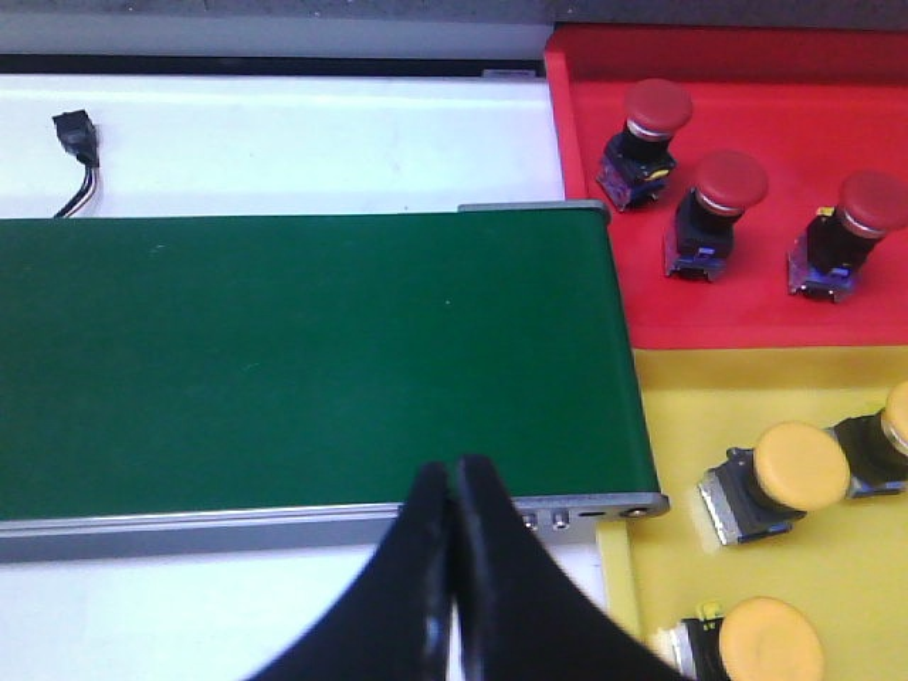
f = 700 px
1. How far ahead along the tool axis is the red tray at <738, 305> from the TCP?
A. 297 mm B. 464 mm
A. 297 mm
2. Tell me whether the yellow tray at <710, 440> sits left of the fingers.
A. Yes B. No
B. No
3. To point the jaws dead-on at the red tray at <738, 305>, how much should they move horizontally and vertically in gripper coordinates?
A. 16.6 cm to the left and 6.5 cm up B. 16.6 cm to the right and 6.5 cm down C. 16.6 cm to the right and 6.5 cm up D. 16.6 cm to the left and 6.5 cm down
B. 16.6 cm to the right and 6.5 cm down
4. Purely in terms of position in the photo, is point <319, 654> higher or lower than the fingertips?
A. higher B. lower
B. lower
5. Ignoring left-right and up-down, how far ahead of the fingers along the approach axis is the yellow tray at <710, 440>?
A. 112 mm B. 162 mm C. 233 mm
C. 233 mm
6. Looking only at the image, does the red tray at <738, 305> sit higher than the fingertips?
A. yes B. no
A. yes
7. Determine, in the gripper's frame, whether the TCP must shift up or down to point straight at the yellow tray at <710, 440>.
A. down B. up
A. down
